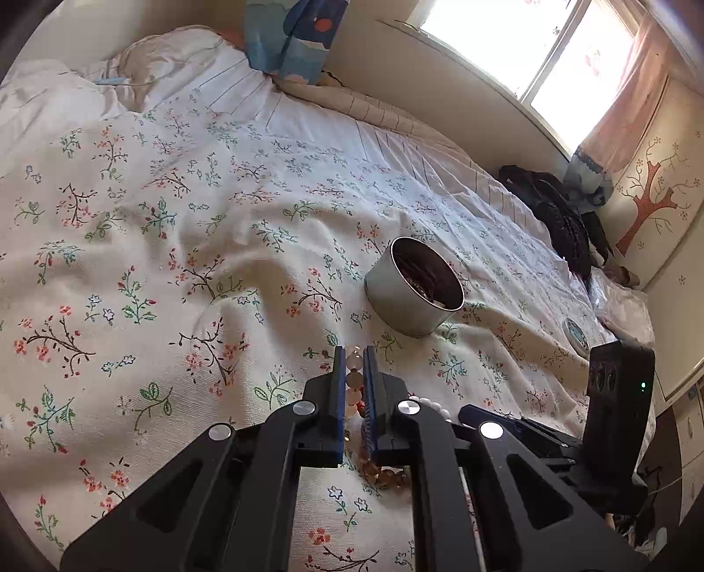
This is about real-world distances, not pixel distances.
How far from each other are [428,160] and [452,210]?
0.243m

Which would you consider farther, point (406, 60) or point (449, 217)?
point (406, 60)

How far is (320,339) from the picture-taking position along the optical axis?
0.641ft

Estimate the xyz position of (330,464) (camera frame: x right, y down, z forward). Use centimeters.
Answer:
(-0.5, 5.0, 6.5)

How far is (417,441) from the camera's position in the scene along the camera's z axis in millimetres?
63

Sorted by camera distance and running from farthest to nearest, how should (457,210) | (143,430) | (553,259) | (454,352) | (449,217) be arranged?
(553,259) → (457,210) → (449,217) → (454,352) → (143,430)

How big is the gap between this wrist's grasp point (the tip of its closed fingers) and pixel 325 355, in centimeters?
6.5

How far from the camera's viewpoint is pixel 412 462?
2.43 inches

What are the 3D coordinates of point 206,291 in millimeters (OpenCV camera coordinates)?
(-116, 4, 199)

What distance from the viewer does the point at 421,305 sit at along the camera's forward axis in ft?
0.783

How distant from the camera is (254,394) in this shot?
0.135 m

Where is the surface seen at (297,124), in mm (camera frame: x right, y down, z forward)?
(-123, -381, 550)

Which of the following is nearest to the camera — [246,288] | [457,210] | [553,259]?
[246,288]

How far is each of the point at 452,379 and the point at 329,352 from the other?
134 millimetres

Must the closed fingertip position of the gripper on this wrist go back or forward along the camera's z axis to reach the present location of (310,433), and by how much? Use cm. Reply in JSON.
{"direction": "back", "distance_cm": 6.0}

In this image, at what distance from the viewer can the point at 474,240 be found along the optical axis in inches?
18.48

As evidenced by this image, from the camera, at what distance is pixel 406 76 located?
813 mm

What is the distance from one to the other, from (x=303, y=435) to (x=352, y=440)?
0.105 metres

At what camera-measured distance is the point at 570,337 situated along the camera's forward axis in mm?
413

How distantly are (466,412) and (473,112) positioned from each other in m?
1.196

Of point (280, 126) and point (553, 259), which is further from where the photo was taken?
point (553, 259)

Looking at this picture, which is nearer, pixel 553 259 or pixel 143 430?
pixel 143 430

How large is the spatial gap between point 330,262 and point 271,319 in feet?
0.277

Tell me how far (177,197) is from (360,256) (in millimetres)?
210

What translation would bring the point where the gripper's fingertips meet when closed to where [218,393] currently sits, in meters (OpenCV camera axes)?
(-0.079, 0.030, 0.011)

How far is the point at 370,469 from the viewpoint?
14.9 centimetres

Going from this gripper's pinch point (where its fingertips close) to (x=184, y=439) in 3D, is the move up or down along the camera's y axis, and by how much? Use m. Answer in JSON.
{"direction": "down", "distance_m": 0.050}
